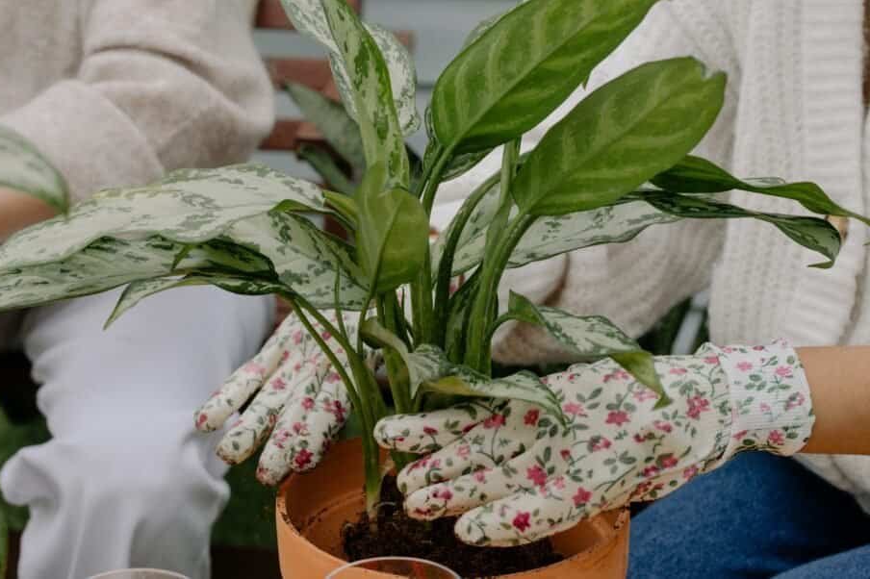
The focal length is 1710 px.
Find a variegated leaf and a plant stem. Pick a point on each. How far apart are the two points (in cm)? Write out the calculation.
Variegated leaf: pixel (636, 222), depth ≈ 88.3 cm
Plant stem: pixel (357, 404), depth ≈ 91.0 cm
Offset in the image plane ≈ 17.3 cm
Depth offset = 91.0 - 88.3 = 2.7 cm
Straight-line distance = sqrt(offset in the image plane^2 + depth offset^2) = sqrt(17.3^2 + 2.7^2) = 17.5 cm
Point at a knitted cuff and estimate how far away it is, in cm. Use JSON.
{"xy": [765, 399], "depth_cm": 95.8}
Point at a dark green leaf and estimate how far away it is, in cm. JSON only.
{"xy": [534, 60], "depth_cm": 77.8}
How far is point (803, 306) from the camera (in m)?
1.245
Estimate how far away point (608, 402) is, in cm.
91.0
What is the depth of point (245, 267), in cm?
85.6
